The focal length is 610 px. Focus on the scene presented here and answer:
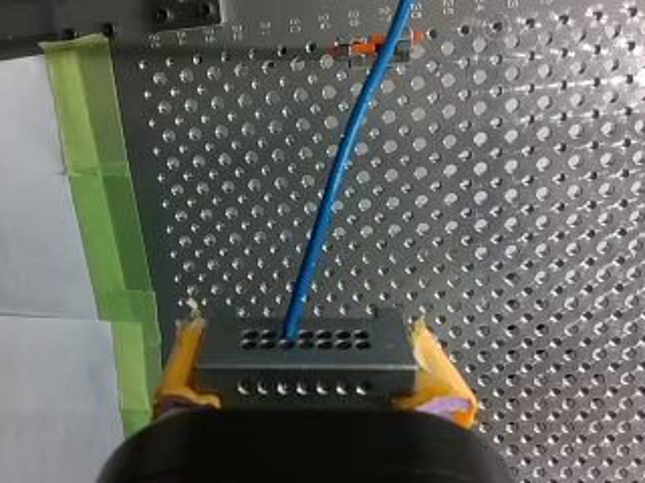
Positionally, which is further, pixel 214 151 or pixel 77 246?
pixel 77 246

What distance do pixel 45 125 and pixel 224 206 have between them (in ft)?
0.487

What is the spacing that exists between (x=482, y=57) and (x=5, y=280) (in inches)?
16.06

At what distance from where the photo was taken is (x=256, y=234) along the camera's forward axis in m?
0.454

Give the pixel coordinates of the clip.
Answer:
(371, 47)

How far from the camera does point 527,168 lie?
419 millimetres

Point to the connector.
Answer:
(305, 355)

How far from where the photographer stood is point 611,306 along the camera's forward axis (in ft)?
1.437

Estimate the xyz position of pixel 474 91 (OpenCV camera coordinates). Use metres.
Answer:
(0.100, -0.099, 0.410)

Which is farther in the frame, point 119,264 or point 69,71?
point 119,264

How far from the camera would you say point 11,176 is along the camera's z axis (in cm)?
46.8

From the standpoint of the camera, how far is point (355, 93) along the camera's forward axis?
41.9 cm

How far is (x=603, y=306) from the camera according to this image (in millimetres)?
439

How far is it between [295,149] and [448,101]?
0.109 metres

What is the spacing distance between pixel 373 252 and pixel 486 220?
3.24 inches

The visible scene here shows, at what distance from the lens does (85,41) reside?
0.431m

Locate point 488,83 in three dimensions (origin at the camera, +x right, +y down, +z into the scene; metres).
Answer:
(0.109, -0.104, 0.408)

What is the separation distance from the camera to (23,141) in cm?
45.9
